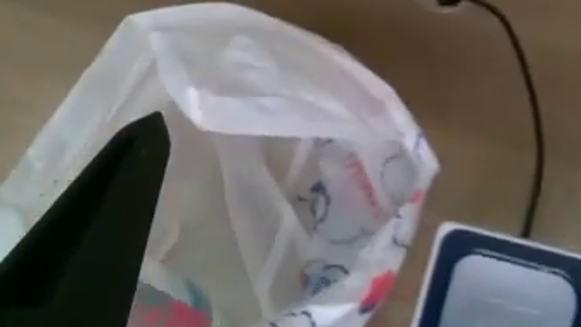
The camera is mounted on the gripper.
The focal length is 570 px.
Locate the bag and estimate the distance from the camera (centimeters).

(251, 222), 40.2 cm

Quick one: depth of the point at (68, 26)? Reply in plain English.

About 55.6 cm from the camera.

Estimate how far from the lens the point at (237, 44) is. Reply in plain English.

About 33.8 cm from the camera.

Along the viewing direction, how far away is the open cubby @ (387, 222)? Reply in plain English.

I don't see the open cubby anywhere in the frame.

